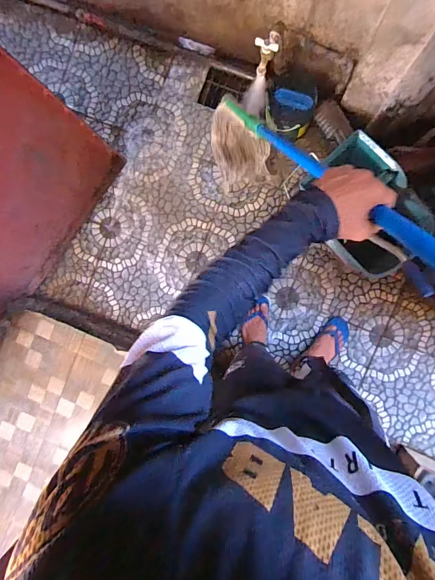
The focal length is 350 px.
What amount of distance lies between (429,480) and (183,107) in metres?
1.665

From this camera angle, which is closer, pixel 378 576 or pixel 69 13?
pixel 378 576

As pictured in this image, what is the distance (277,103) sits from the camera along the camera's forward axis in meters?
1.225

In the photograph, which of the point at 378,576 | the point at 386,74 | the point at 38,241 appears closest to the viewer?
the point at 378,576

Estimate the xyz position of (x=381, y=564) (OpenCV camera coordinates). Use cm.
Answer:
(10.0, 16.7, 21.3)

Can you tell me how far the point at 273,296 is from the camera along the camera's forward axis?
139.4cm

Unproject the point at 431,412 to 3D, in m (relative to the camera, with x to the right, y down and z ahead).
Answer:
(0.830, 0.476, 1.356)

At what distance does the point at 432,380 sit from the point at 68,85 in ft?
6.106

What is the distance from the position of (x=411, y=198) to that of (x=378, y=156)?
173mm

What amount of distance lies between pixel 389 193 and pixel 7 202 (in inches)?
42.50

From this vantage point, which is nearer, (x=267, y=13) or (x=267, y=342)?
(x=267, y=13)

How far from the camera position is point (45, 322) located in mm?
1379

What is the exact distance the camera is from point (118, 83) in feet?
4.621

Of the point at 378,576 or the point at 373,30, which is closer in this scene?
the point at 378,576

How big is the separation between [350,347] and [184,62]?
130.3 centimetres

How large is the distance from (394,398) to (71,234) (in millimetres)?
1442

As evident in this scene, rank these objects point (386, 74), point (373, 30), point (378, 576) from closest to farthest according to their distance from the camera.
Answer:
point (378, 576), point (373, 30), point (386, 74)

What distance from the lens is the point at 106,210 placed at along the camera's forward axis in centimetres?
145.8

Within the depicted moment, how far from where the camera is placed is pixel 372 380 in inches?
54.07

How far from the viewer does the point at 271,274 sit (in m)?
0.437

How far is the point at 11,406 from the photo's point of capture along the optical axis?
4.619ft

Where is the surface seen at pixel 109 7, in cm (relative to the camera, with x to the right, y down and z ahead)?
(-41.6, -108.7, 134.1)

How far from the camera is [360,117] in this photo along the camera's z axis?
4.103 ft
